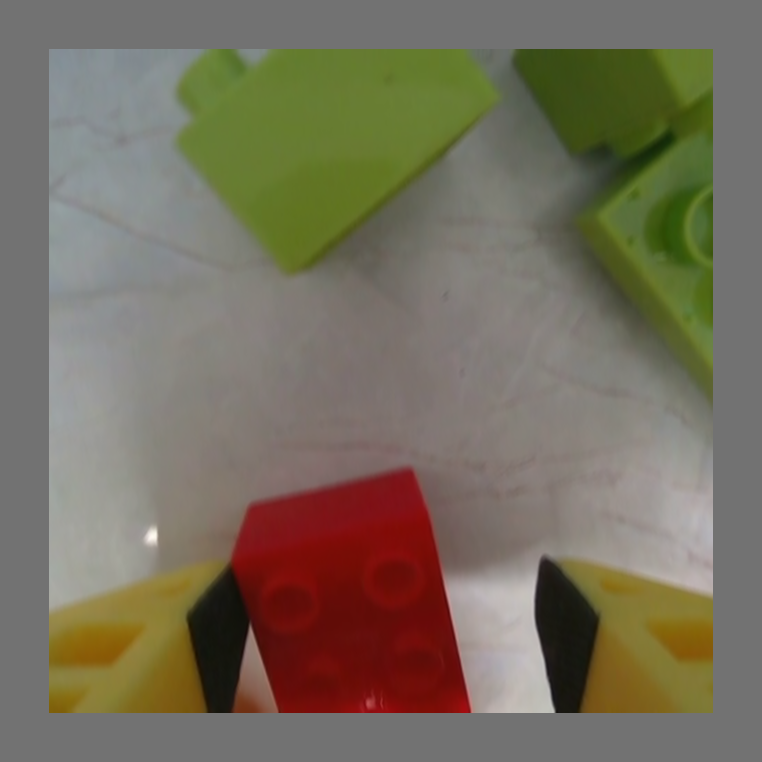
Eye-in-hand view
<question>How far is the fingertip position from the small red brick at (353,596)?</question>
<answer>1 centimeter.</answer>
